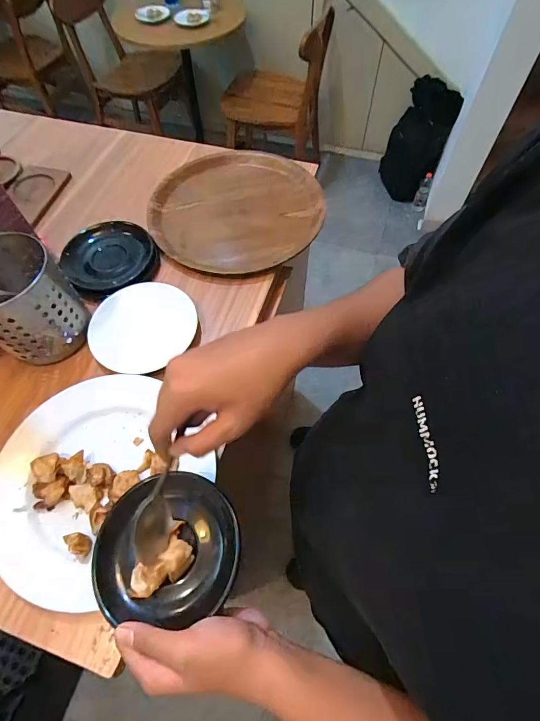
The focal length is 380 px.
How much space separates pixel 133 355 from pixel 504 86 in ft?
5.164

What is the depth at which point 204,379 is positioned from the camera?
0.285 m

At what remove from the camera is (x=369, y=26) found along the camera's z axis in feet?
5.761

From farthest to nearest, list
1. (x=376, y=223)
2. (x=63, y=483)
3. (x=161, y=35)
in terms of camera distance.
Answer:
(x=376, y=223)
(x=161, y=35)
(x=63, y=483)

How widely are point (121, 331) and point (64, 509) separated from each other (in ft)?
0.746

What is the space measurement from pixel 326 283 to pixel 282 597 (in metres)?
1.346

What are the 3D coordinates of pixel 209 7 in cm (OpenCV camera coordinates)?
(-27.8, -158.5, 168.9)

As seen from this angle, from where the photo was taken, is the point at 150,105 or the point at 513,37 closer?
the point at 513,37

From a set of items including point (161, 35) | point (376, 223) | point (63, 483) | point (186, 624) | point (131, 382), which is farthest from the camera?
point (376, 223)

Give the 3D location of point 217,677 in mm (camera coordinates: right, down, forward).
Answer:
(-42, 244, 296)

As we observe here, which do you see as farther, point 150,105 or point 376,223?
point 150,105

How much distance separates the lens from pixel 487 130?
4.762ft

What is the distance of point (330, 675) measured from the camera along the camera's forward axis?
1.044ft

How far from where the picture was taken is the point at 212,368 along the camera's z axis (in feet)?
0.959

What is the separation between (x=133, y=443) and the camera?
0.463m

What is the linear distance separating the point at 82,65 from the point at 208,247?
2.080 metres

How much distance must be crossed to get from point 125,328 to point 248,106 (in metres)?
1.710

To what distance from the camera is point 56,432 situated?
46.0 cm

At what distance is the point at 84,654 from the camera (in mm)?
368

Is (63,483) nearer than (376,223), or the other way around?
(63,483)

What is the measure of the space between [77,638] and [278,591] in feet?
3.258

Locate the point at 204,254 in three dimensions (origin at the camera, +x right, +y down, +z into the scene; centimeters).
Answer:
(-10.6, -17.1, 60.5)

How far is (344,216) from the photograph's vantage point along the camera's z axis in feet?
6.683
